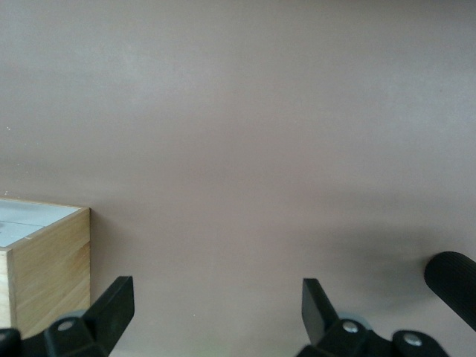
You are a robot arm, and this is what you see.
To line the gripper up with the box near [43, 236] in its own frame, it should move 30.8 centimetres left and 6.8 centimetres down.
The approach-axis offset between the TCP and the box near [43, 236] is 30.0 centimetres.
